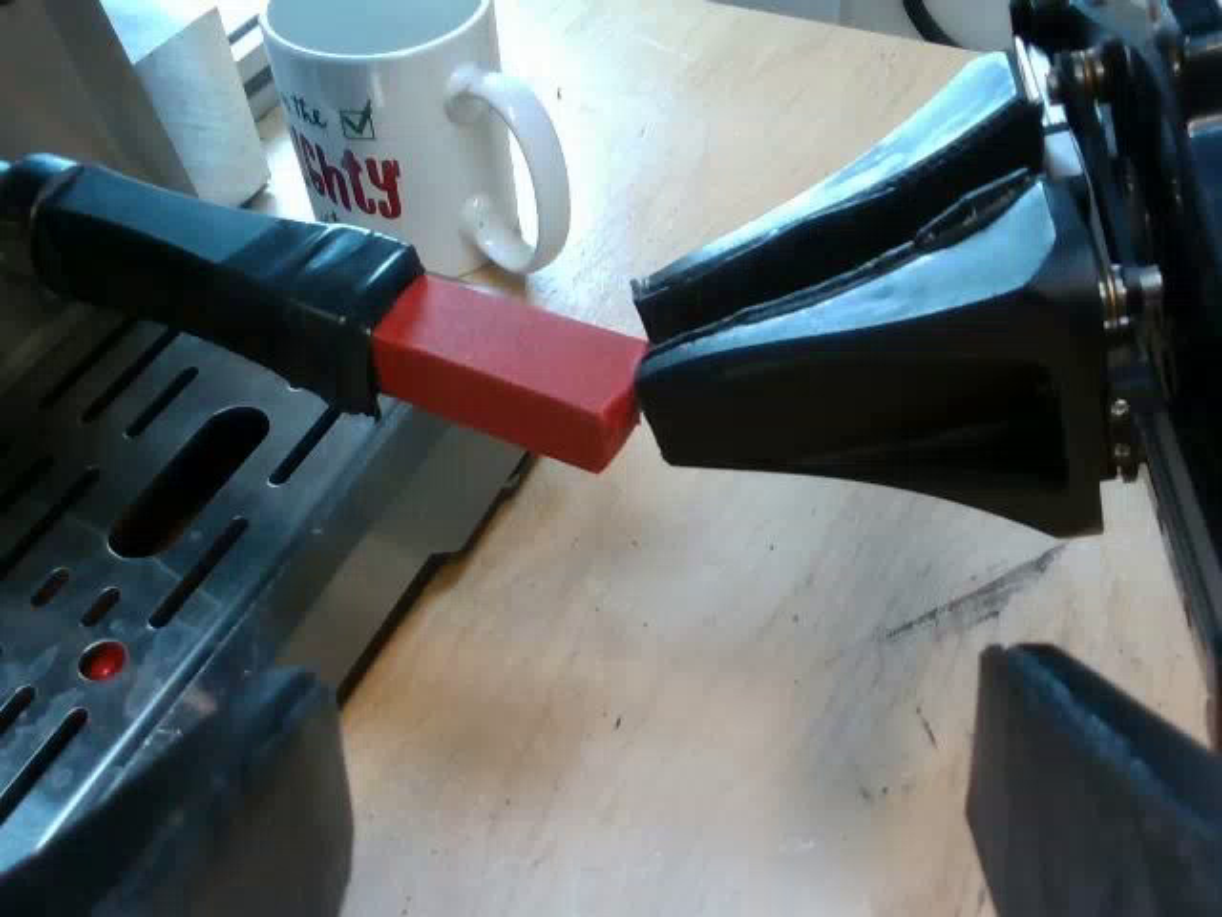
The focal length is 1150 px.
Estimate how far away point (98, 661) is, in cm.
27.5
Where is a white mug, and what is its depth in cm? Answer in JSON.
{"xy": [401, 104], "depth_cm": 39.2}
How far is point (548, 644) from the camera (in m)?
0.339
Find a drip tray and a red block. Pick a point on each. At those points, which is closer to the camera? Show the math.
Drip tray: at (210, 530), depth ≈ 29.8 cm
Red block: at (524, 373), depth ≈ 19.8 cm
Depths: 19.8 < 29.8
Answer: red block
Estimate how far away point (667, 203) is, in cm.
48.2
